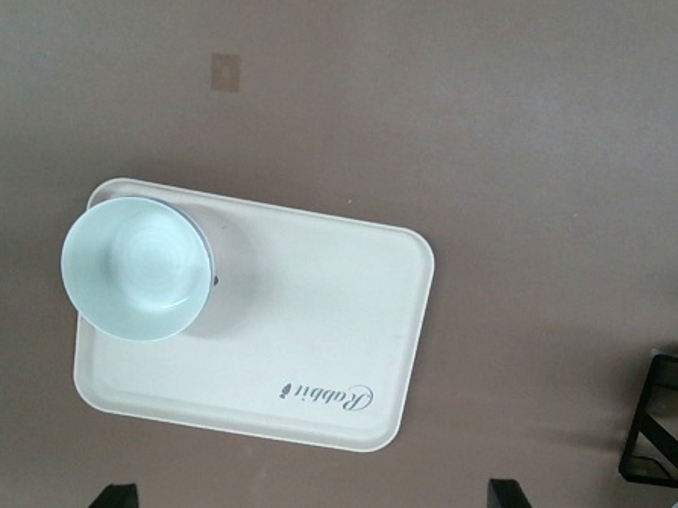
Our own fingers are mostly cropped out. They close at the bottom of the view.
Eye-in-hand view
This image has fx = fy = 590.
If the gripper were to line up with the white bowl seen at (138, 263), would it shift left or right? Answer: left
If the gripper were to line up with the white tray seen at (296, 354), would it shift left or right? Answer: left
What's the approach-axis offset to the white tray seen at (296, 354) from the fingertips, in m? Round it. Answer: 0.38 m
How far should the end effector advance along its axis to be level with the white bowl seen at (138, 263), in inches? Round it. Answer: 14 in
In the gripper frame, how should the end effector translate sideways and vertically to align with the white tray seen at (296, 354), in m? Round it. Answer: left by 0.04 m / down by 0.05 m
